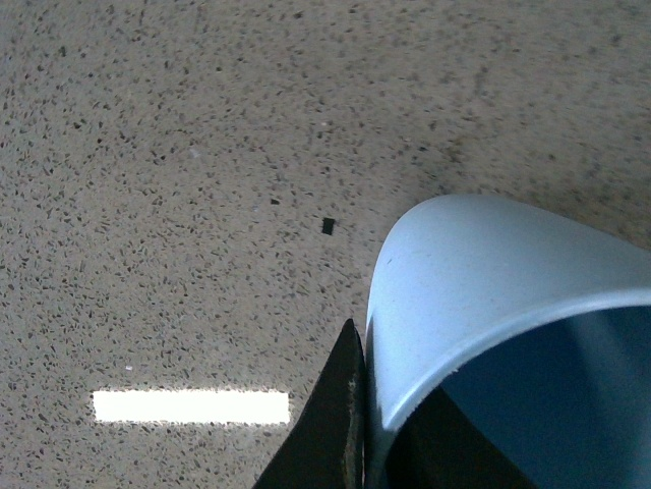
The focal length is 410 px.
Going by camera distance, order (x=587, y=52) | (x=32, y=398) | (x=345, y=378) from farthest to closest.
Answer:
1. (x=32, y=398)
2. (x=587, y=52)
3. (x=345, y=378)

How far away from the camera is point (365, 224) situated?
183 mm

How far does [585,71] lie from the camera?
171 mm

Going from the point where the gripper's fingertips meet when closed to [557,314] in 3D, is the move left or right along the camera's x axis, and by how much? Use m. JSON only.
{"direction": "right", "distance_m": 0.024}

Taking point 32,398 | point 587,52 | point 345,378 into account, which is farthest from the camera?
point 32,398

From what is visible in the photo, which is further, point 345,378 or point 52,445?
point 52,445

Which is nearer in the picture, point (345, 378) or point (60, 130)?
point (345, 378)

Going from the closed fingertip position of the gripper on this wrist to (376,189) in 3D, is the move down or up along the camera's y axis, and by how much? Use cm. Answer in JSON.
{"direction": "up", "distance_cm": 4.8}

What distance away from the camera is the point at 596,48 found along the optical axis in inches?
6.69

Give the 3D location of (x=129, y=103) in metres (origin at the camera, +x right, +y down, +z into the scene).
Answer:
(-0.087, -0.066, 0.180)

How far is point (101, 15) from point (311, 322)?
16.5 centimetres

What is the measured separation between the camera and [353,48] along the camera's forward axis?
0.569ft

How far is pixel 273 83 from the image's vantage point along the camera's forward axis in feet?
0.579

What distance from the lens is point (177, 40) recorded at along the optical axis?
17.6 centimetres

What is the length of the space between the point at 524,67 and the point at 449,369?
0.528 ft

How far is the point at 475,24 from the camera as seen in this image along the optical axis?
0.559 ft

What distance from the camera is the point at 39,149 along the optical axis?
0.184 metres

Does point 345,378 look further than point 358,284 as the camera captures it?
No

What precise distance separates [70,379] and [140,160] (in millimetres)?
115

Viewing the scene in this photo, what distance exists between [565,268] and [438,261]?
0.091 ft

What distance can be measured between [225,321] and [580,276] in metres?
0.159

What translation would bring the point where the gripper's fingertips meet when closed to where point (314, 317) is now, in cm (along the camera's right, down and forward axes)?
(-1.4, 1.0, 8.8)

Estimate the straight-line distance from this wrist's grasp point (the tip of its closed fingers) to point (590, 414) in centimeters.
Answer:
6.9

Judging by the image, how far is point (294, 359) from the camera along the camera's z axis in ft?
0.635

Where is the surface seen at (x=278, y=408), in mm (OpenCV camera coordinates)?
(-23, 77, 197)

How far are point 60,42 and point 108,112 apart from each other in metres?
0.036

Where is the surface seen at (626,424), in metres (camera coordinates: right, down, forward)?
(0.077, 0.045, 0.103)
